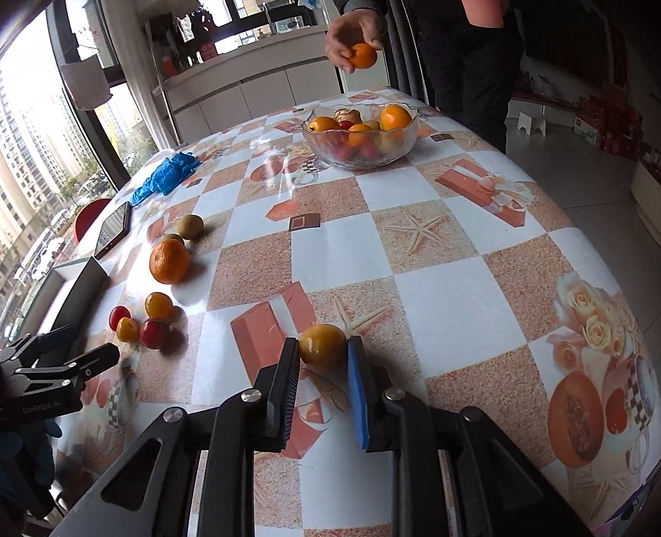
greater camera distance (point (x=161, y=106), point (x=364, y=359)): point (x=161, y=106)
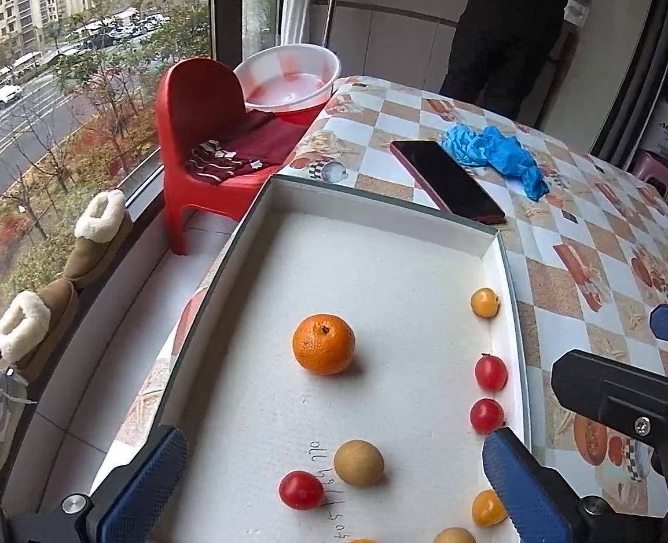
greater camera distance (the dark phone located at (x=446, y=180), the basin located at (x=287, y=81)): basin
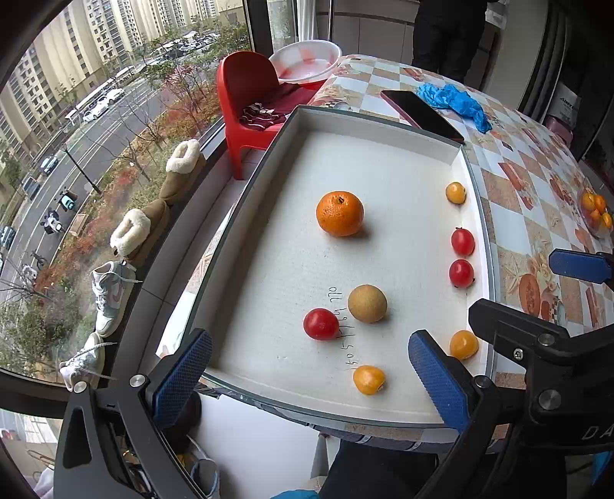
greater camera distance (point (x=241, y=133), point (x=469, y=246)): point (x=241, y=133)
